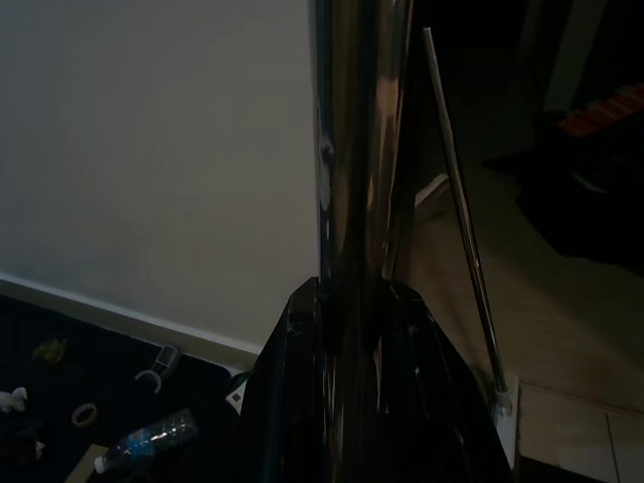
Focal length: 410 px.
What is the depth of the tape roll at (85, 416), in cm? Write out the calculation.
Physical size ≈ 5.2 cm
Opposite edges: (71, 416), (97, 416)
Apparent size = 97 - 71 = 26 px
Depth = focal length × physical size / apparent size = 410 × 5.2 / 26 = 82.0 cm
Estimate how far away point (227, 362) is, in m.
0.892
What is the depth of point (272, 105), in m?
0.499
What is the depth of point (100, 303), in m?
0.946
